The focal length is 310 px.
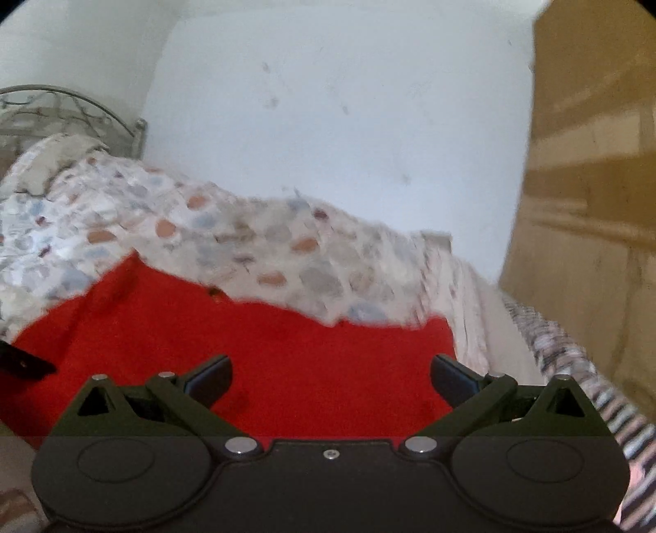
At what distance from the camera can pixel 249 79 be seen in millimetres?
1437

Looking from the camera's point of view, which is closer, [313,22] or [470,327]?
[470,327]

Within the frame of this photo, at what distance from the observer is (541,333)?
1.786 feet

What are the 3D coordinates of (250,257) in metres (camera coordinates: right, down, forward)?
(-0.148, -0.047, 0.540)

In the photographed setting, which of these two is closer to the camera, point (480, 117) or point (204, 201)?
point (204, 201)

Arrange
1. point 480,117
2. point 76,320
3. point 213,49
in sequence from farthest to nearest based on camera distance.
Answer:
1. point 213,49
2. point 480,117
3. point 76,320

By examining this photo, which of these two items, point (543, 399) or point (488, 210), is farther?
point (488, 210)

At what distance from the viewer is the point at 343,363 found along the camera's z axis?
258 mm

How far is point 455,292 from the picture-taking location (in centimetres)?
56.4

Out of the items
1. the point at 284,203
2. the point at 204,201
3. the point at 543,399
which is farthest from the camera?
the point at 284,203

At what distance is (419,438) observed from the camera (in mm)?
58

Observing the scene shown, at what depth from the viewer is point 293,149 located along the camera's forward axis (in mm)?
1497

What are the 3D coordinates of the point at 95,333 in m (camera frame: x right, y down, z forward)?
(-0.204, 0.043, 0.204)

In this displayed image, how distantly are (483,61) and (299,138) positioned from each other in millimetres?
1125

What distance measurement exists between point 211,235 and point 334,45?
1429 mm

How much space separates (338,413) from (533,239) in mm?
1307

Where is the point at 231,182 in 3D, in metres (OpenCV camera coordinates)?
(-0.567, -0.564, 1.594)

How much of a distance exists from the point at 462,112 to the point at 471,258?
2.498 feet

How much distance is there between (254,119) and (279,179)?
0.389 m

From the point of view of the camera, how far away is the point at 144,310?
0.263 m

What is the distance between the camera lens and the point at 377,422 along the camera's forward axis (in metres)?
0.191

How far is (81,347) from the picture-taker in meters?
0.186

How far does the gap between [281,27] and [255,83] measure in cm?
41.5
